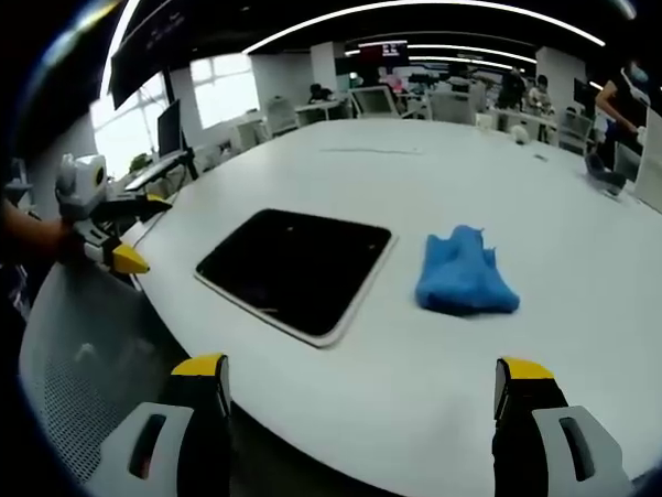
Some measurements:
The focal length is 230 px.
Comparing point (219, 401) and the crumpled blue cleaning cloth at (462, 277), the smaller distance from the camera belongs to point (219, 401).
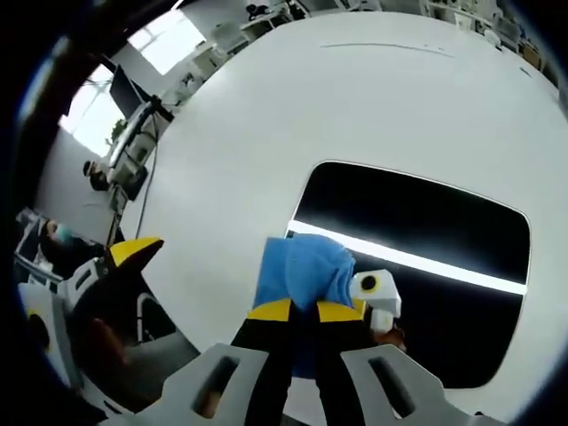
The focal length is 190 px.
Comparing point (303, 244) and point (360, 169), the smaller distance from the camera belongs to point (303, 244).
